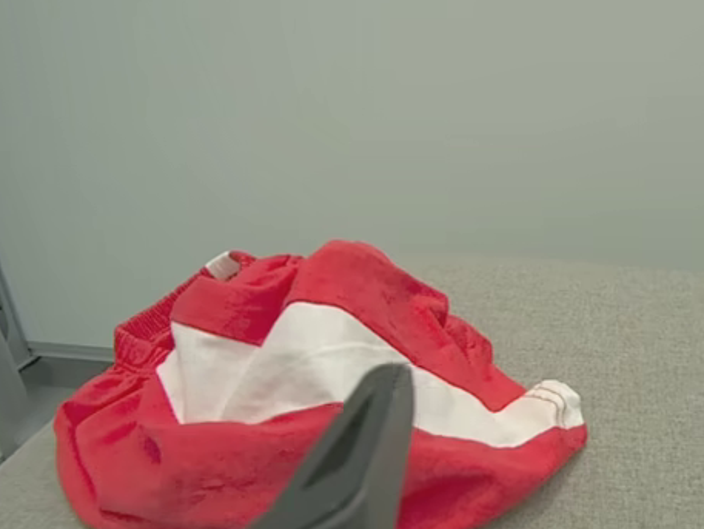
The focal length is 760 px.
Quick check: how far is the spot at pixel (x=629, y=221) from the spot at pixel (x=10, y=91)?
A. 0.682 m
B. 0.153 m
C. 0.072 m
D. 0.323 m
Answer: A
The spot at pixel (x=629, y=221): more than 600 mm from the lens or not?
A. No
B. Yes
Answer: B
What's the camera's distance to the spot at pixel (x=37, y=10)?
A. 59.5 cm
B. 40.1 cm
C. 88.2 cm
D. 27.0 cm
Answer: C
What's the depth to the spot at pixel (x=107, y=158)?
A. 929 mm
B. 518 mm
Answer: A
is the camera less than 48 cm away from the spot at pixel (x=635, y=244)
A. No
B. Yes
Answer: A
